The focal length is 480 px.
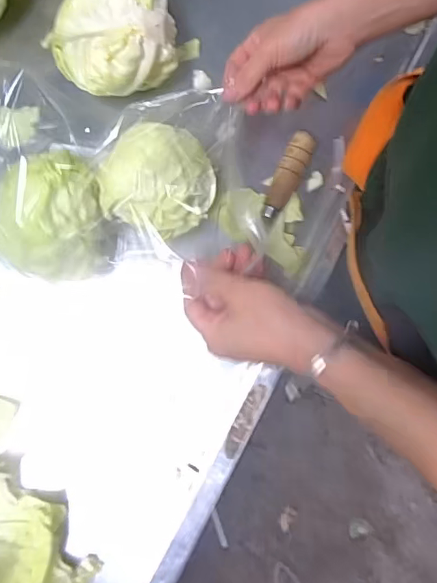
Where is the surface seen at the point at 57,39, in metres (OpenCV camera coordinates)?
(-0.158, -0.244, 0.411)

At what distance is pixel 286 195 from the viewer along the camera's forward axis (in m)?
0.479

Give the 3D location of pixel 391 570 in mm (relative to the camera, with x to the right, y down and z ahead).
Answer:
(366, 557, 1330)

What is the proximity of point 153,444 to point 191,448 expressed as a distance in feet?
0.122

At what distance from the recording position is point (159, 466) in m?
0.504

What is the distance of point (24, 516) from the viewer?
1.594 feet

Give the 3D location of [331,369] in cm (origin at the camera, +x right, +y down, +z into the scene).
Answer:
(6.8, 3.9, 33.8)

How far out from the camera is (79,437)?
1.667ft

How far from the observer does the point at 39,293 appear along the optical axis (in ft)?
1.626

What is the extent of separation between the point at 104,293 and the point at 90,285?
17mm

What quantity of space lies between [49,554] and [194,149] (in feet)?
1.162

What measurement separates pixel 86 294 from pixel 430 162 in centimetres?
35.8

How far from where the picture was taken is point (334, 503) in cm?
131.8

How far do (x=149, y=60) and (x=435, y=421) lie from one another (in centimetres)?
34.8

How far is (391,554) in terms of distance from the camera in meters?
1.329

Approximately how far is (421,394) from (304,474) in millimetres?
1049

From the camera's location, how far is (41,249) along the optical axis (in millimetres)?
376

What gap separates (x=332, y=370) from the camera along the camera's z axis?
1.109 feet
